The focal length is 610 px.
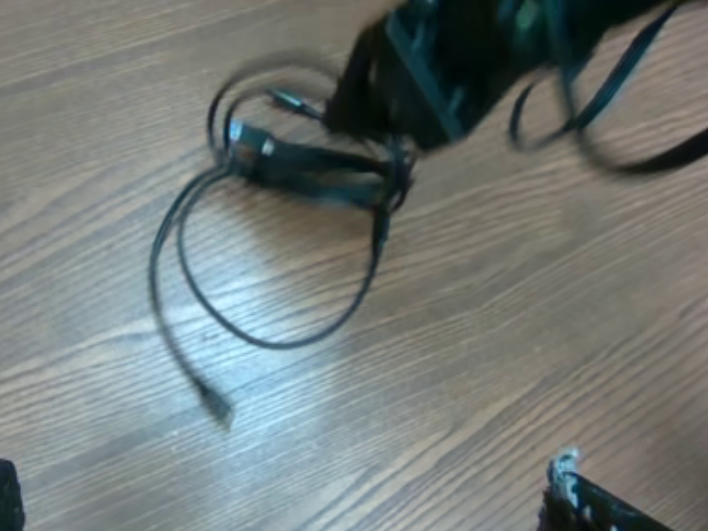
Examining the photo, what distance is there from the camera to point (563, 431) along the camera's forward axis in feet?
1.58

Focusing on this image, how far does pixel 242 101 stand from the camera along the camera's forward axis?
0.49 m

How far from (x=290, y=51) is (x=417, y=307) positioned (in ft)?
0.79

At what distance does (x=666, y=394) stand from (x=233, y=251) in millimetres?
369

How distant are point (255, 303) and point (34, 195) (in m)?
0.18

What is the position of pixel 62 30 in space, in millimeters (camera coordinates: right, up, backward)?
(-235, 190, -468)

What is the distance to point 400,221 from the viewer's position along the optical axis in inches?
19.54

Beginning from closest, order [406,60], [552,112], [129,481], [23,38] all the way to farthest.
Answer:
[406,60], [129,481], [23,38], [552,112]

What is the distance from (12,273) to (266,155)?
0.20m

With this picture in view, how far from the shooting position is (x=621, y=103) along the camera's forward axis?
23.28 inches

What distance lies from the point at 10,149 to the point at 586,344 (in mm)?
476

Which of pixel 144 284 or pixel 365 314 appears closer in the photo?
pixel 144 284

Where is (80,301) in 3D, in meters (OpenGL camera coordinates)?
(-0.195, -0.026, -0.413)

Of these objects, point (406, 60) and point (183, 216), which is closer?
point (406, 60)

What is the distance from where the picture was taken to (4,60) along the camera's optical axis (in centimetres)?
44.9

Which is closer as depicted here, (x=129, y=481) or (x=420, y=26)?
(x=420, y=26)

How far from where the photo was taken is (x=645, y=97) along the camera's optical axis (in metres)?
0.60

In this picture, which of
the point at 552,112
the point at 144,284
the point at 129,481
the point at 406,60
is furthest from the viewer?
the point at 552,112

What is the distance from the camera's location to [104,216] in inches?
17.11

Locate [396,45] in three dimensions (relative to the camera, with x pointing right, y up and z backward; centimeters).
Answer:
(1.7, 9.4, -26.5)

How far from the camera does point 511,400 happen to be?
1.567ft

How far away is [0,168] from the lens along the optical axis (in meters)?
0.42

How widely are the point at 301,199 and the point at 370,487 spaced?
223 millimetres
